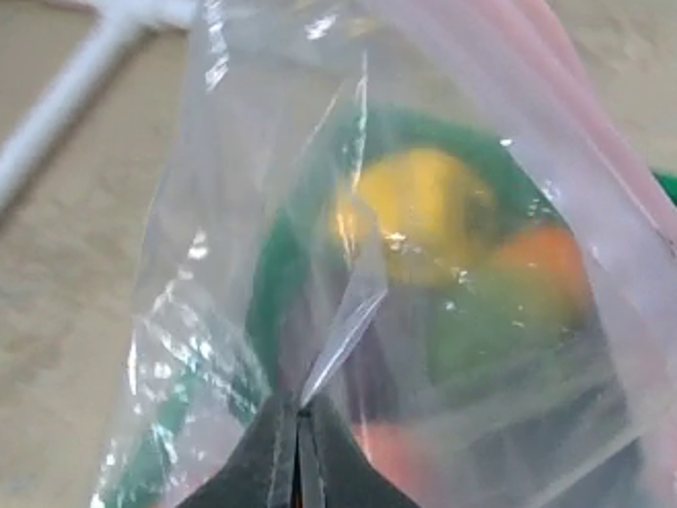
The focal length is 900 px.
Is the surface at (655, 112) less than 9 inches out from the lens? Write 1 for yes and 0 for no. 0
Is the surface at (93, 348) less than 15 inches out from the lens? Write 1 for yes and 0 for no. 0
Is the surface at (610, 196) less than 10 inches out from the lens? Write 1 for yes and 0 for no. 1
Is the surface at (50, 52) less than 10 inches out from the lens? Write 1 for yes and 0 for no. 0
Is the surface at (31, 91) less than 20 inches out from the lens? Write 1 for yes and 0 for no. 0
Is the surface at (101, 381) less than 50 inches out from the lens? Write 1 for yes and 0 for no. 1
